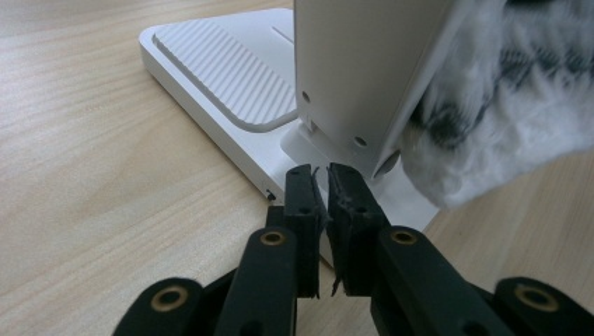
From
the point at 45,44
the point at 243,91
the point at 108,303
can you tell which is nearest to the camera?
the point at 108,303

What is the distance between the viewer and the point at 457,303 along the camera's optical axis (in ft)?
0.158

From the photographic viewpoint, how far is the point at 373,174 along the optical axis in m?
0.089

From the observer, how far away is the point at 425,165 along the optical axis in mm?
84

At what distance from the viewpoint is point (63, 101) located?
0.145m

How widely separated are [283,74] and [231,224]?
8.7 centimetres

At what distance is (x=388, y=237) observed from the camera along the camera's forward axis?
0.068 m

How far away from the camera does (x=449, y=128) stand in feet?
0.244

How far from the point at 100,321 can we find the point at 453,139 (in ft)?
0.382

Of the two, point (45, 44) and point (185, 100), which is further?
point (45, 44)

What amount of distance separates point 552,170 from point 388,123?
0.182 metres

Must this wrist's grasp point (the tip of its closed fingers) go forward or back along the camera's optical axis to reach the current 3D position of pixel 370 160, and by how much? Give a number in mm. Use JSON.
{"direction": "back", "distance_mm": 30}

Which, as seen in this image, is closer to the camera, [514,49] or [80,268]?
[514,49]

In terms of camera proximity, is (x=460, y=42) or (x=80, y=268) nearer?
(x=460, y=42)

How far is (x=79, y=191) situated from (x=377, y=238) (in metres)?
0.116

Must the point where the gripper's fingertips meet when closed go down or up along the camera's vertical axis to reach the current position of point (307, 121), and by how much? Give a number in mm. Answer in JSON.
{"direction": "up", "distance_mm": 23}

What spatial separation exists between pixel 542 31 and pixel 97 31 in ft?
0.712

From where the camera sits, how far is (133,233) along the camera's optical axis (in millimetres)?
113

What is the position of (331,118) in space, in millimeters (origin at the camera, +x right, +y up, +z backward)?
(11, 16, -97)

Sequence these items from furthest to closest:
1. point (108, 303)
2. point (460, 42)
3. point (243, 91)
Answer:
point (243, 91)
point (108, 303)
point (460, 42)

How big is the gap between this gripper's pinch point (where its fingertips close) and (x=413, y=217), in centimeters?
4.2

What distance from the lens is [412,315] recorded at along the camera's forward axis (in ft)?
0.166

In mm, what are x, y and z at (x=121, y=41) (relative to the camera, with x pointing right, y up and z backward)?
(-106, 77, -182)

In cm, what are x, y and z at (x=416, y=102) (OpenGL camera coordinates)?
(2.9, 1.6, -7.4)

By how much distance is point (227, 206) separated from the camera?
0.129 metres

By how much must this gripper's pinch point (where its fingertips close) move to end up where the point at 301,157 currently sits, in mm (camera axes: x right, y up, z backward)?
(-8, 12, -11)

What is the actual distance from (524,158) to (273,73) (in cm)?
11.7
